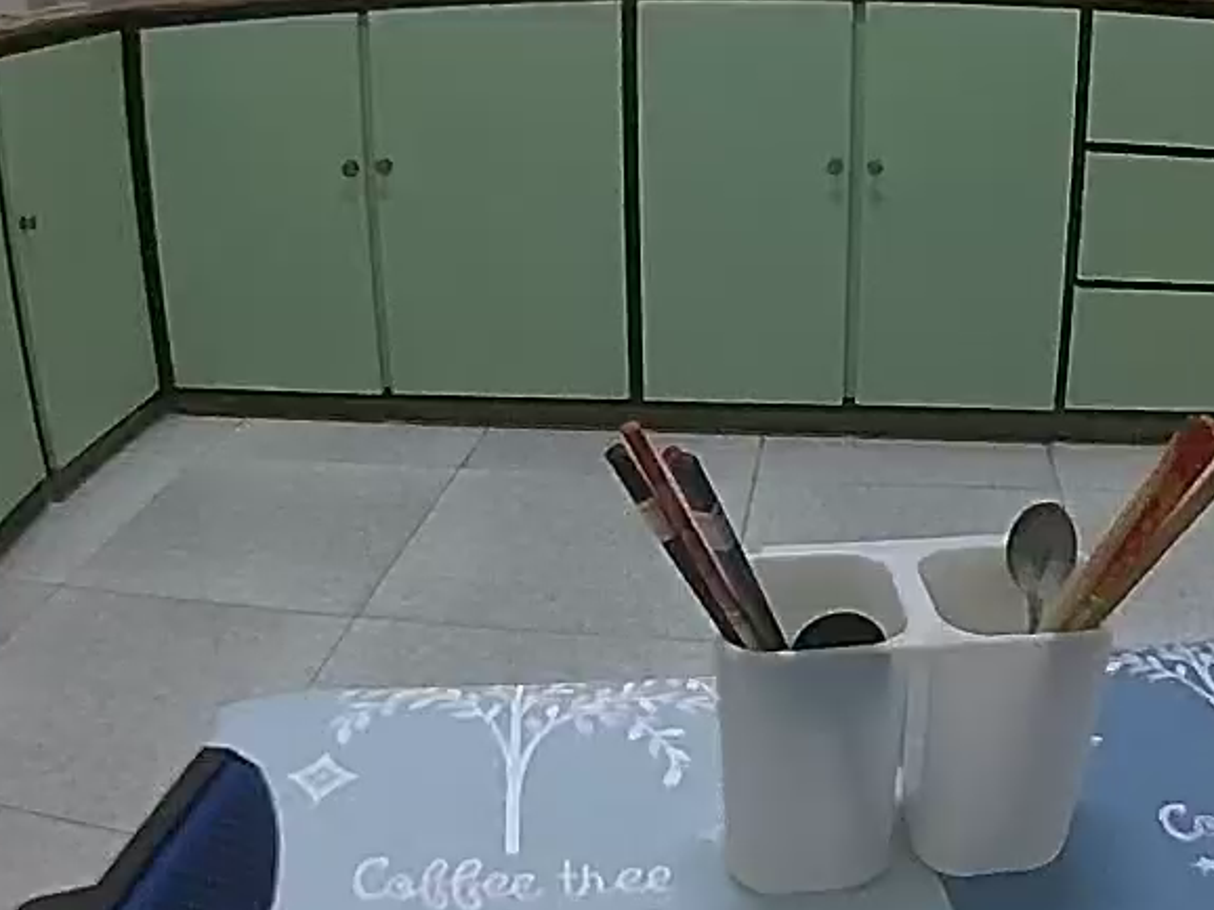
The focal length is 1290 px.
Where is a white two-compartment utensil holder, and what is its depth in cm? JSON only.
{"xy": [809, 730], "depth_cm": 44.9}
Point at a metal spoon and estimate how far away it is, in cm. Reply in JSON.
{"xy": [1030, 541], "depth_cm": 50.7}
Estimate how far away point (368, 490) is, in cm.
200.6
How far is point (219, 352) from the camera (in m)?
2.25
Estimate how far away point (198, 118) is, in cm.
209.3
